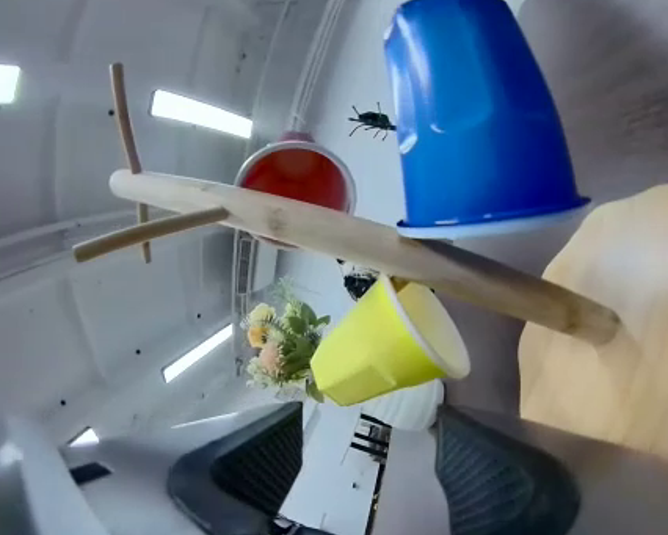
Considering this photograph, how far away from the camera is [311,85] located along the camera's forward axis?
287.2 cm

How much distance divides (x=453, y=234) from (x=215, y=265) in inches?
150.17

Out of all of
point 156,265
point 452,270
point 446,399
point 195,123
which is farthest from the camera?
point 156,265

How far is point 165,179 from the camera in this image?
131 mm

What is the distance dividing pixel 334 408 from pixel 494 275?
4.482 meters

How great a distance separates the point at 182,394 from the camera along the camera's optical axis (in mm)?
2967

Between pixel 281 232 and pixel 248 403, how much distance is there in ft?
14.163

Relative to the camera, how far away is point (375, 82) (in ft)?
9.213

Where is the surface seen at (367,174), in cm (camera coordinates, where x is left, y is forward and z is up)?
(-44.2, 317.6, 128.9)

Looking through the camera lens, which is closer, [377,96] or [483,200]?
[483,200]

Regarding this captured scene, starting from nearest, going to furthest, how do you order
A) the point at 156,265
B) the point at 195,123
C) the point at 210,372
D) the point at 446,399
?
the point at 446,399 < the point at 195,123 < the point at 156,265 < the point at 210,372

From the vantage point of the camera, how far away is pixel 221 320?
376.8cm

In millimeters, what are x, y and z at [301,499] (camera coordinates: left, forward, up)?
(538, 2309, -2984)

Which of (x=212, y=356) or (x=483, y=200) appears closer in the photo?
(x=483, y=200)

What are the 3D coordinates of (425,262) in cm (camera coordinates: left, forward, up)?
(-3.7, 9.2, 0.2)

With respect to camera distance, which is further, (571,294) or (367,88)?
(367,88)

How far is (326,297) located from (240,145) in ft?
8.736

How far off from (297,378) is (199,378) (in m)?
3.960

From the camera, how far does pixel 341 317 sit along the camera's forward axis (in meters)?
3.910

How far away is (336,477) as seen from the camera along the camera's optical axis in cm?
267.7

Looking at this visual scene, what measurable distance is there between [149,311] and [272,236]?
328.3 cm

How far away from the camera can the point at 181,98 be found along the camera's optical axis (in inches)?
60.28

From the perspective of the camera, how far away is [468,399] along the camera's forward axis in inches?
8.43
